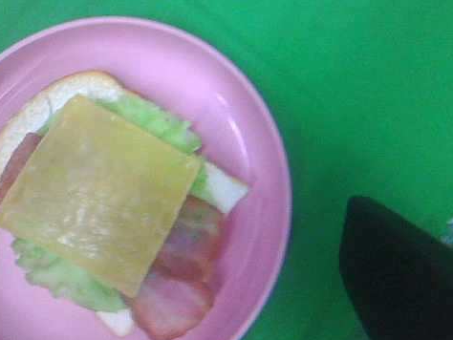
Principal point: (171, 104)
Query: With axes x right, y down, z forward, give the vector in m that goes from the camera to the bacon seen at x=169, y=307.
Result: (-0.001, 0.110, 0.260)
